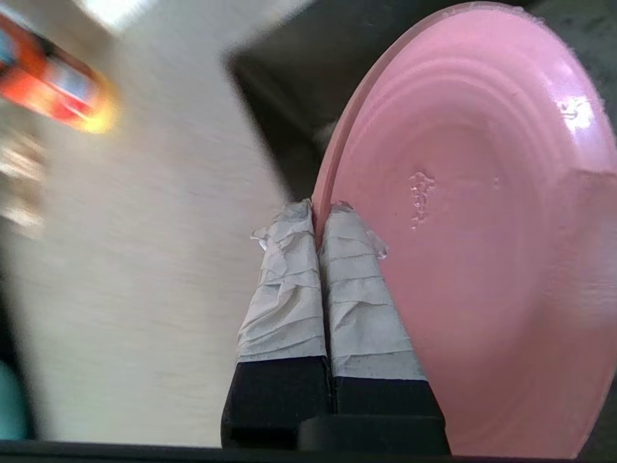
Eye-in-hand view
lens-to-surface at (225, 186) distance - 324 millimetres
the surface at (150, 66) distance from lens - 359 millimetres
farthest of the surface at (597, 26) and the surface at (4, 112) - the surface at (597, 26)
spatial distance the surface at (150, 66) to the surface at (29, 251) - 210 millimetres
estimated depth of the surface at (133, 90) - 361 millimetres
